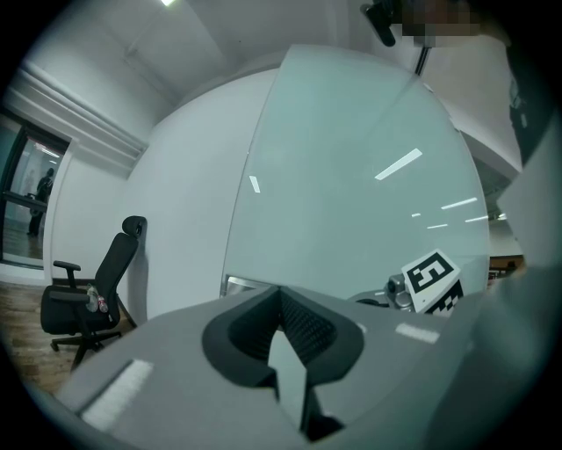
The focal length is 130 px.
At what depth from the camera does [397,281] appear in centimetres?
13.6

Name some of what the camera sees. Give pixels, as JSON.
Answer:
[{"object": "glass door", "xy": [352, 177]}, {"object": "black office chair", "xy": [84, 300]}]

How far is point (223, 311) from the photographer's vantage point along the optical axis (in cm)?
6.5

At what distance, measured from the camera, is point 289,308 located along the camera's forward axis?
90mm
